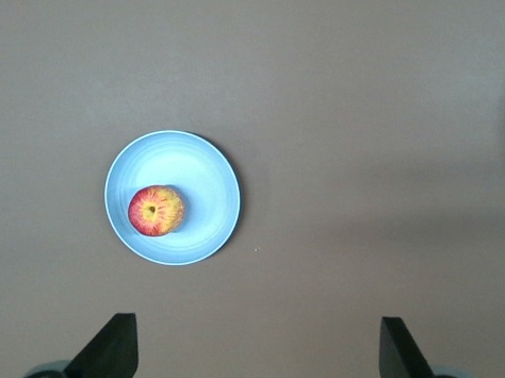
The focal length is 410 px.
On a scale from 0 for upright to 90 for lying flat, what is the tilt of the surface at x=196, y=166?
86 degrees
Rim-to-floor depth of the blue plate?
0.018 m
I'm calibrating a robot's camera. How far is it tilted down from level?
80 degrees
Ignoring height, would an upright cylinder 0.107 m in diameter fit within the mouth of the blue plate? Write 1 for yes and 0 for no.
1
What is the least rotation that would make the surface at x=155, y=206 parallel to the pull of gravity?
82 degrees
